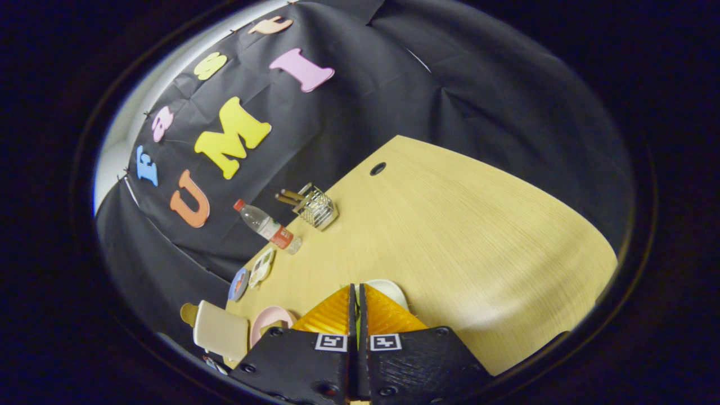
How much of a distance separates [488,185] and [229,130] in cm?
96.2

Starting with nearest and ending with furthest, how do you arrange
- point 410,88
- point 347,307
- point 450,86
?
point 347,307 → point 450,86 → point 410,88

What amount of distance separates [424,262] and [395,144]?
535 millimetres

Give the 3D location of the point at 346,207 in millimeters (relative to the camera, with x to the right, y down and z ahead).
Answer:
(-53, 6, 500)

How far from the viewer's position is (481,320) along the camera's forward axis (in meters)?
0.112

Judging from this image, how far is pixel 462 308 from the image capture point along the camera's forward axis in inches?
5.50

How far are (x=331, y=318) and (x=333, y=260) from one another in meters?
0.281

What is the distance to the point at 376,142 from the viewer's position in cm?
77.6

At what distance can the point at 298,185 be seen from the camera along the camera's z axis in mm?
783

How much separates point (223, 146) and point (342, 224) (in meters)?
0.737

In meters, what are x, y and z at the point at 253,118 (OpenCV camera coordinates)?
(-0.495, -0.439, 0.596)

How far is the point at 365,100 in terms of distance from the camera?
0.664m

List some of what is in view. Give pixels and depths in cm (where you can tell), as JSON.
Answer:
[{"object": "cream toaster", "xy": [221, 332]}, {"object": "wire holder", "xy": [318, 208]}, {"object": "pink plate", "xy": [269, 321], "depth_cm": 28.8}, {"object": "plastic water bottle", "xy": [269, 228]}, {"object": "leafy greens", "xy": [357, 333]}, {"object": "wooden table", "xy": [477, 242], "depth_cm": 19.0}]

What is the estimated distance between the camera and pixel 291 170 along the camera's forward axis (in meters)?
0.746

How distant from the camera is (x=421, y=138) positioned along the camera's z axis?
2.589 ft

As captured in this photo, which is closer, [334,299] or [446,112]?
[334,299]

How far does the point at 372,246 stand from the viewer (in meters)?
0.319

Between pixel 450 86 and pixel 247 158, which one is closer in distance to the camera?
pixel 450 86
